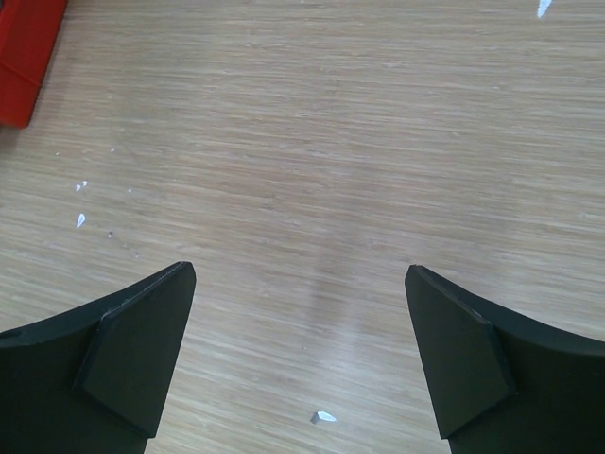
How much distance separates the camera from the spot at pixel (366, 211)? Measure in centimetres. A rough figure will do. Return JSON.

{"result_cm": 35}

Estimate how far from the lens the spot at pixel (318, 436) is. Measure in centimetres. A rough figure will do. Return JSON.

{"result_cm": 33}

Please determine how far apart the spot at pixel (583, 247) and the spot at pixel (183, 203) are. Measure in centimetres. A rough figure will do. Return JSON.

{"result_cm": 38}

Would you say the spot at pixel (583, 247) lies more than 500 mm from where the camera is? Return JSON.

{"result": false}

